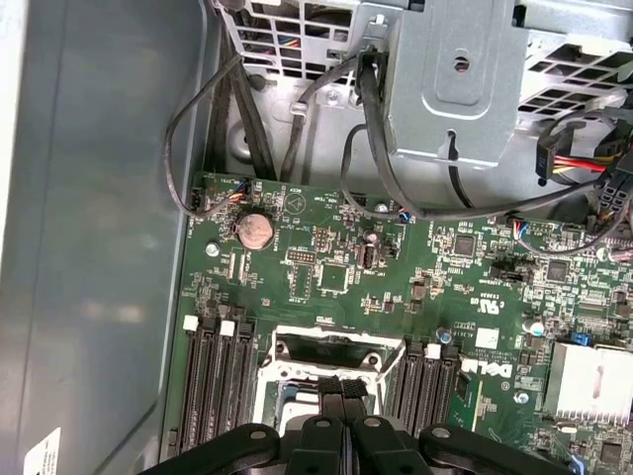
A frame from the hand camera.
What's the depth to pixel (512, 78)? about 0.145 m
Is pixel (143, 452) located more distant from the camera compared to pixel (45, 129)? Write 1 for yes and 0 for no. 1
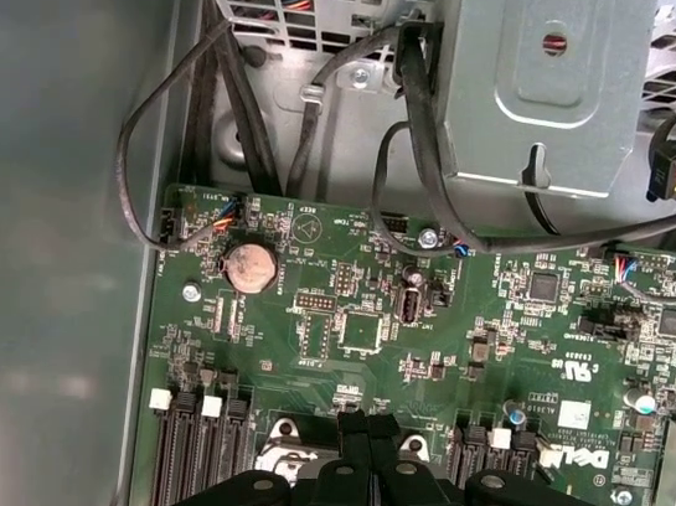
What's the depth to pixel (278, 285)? about 0.206 m
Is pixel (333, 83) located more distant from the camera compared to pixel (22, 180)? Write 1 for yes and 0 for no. 1
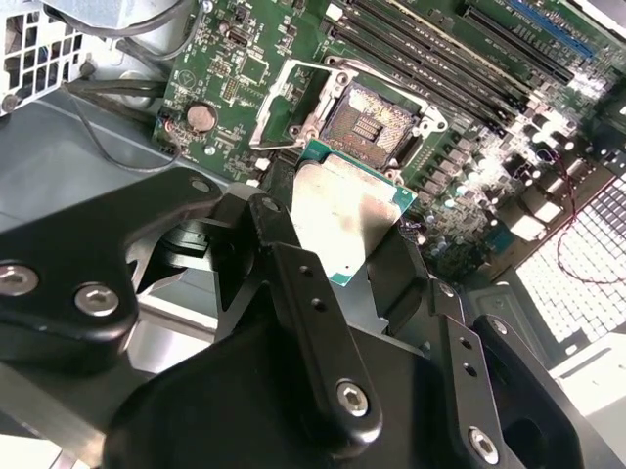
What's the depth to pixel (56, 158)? about 0.244 m
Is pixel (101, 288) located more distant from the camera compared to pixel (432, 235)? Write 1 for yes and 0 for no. 0
